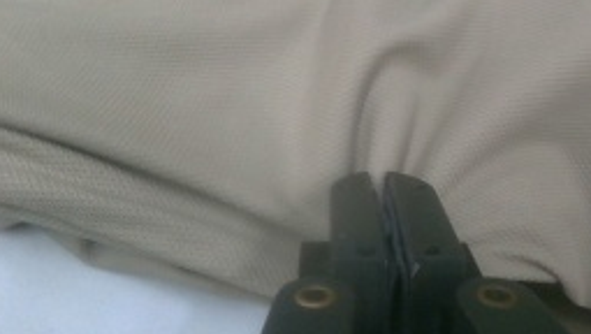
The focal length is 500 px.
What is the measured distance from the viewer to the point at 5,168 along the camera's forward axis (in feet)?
0.344

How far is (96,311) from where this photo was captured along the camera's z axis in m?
0.109

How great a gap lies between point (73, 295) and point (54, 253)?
1.1 cm

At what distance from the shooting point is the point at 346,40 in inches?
4.91

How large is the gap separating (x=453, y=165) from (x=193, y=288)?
0.209 ft

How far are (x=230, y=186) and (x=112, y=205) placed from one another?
0.024 metres

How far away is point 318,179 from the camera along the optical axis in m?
0.104

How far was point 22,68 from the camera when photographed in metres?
0.116

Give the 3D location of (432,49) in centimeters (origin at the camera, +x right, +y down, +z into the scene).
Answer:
(3.4, -2.9, 12.4)

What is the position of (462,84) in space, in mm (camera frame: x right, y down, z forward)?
(41, -20, 121)

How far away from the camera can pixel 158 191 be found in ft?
0.353

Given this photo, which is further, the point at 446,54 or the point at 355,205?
the point at 446,54

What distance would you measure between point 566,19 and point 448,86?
3.8 centimetres

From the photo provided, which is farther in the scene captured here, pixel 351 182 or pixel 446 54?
pixel 446 54

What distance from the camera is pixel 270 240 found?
105 mm

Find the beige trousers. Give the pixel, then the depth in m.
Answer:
(302, 82), 0.118 m

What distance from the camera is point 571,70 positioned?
0.115m
